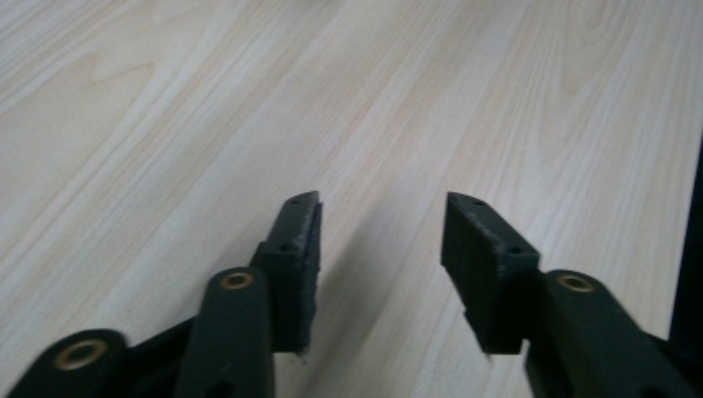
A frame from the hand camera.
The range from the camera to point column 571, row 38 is 19.0 cm.
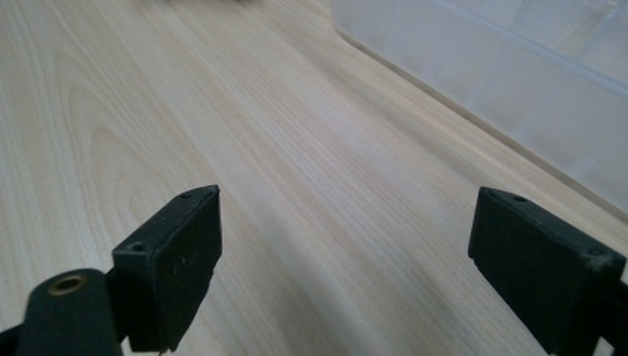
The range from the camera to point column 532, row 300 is 7.2 cm.
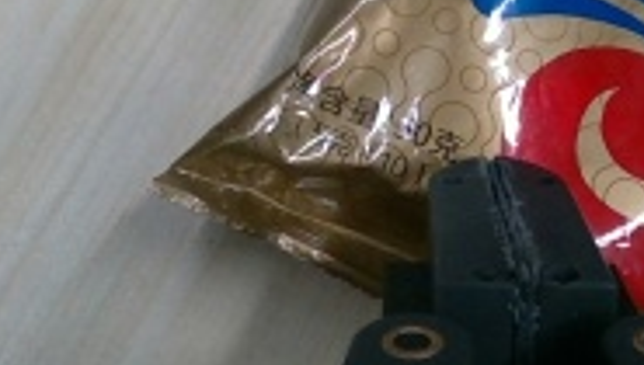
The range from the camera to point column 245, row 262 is 12.6 cm.
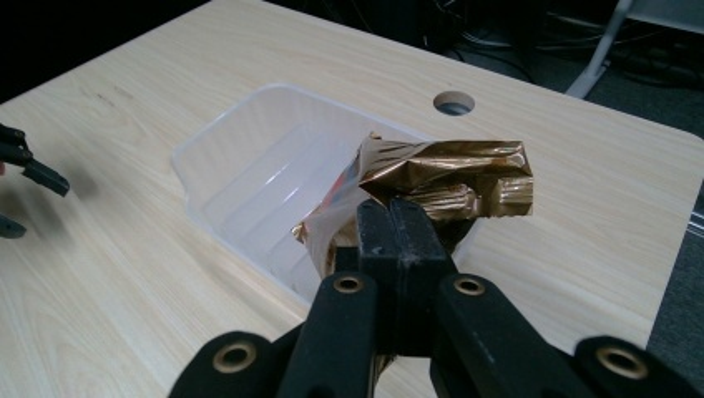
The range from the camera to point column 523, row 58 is 146.7 cm.
